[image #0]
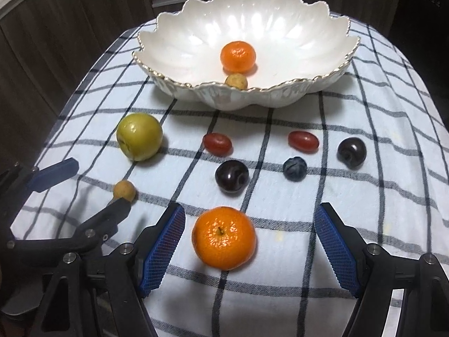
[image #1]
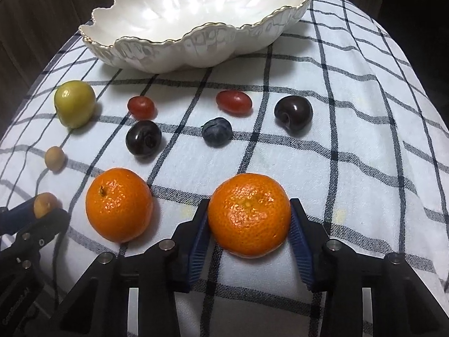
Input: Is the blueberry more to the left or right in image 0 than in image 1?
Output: Right.
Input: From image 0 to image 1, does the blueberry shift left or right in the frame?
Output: Left.
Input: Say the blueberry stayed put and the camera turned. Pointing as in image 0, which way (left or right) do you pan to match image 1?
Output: Right.
